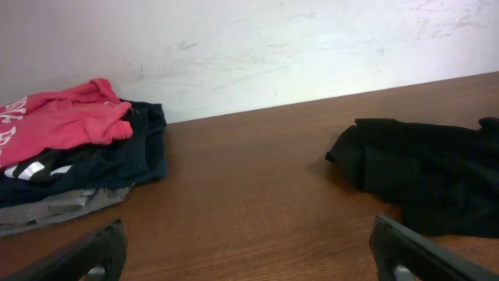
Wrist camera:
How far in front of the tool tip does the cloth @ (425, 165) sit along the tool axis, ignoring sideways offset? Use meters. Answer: The fingertips would draw even with the cloth @ (425, 165) after a forward move of 0.230 m.
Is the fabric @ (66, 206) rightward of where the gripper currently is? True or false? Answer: False.
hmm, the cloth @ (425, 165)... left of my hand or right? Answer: With respect to the fingers, the cloth @ (425, 165) is located on the right.
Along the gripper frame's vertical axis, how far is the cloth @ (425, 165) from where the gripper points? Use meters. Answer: For the arm to point straight at the cloth @ (425, 165), its up/down shift in the gripper's own frame is 0.112 m down.
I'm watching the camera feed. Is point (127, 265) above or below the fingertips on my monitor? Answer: In the photo, point (127, 265) is below the fingertips.
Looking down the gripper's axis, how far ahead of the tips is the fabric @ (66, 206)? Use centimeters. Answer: Only counting the approach direction, the fabric @ (66, 206) is forward of the fingertip plane by 20.2 cm.
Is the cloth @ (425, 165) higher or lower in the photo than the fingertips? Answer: In the photo, the cloth @ (425, 165) appears higher than the fingertips.
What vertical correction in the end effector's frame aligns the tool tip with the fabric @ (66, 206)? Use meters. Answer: The up/down move of the end effector in its own frame that lines it up with the fabric @ (66, 206) is 0.163 m down.
